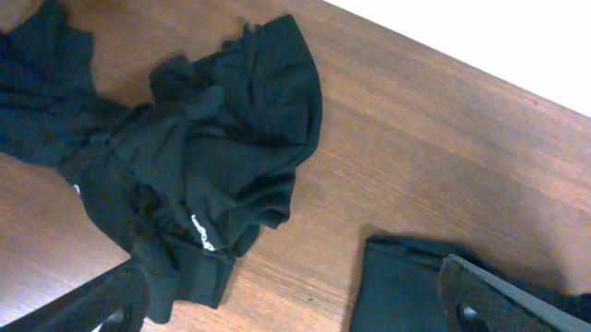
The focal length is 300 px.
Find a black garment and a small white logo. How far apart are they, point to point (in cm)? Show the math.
Black garment: pixel (179, 164), depth ~ 31.2 cm
Small white logo: pixel (208, 245), depth ~ 33.9 cm
Offset across the image ~ 9.4 cm
Depth offset = 33.9 - 31.2 = 2.7 cm
Total distance = sqrt(offset across the image**2 + depth offset**2) = sqrt(9.4**2 + 2.7**2) = 9.8 cm
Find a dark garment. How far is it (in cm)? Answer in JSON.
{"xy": [399, 305], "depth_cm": 39.0}
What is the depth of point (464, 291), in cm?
8.2
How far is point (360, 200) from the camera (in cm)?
41.5
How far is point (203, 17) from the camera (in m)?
0.458
